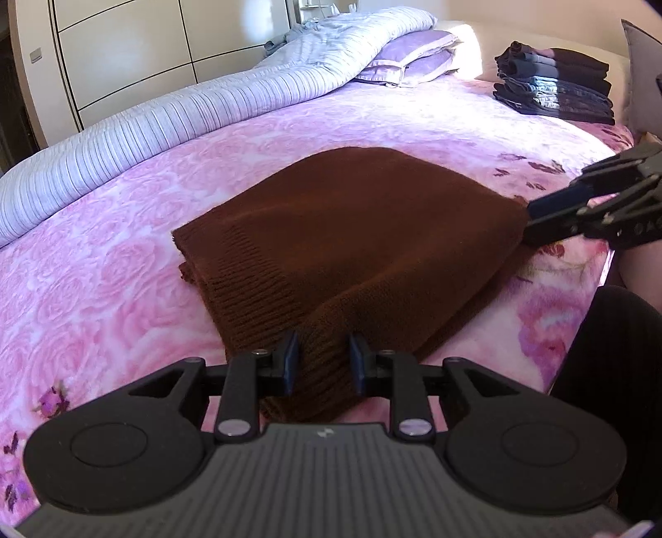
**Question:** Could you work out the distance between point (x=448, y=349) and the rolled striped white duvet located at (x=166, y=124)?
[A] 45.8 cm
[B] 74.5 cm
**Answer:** B

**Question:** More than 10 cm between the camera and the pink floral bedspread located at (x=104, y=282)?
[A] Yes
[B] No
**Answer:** A

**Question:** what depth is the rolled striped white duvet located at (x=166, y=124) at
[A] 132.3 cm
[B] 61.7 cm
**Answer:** B

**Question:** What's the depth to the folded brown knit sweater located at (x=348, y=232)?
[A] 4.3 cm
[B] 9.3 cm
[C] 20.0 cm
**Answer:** C

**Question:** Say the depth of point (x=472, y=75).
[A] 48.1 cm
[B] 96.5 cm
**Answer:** B

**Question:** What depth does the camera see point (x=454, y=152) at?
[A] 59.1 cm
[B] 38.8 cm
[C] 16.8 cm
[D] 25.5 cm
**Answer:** B

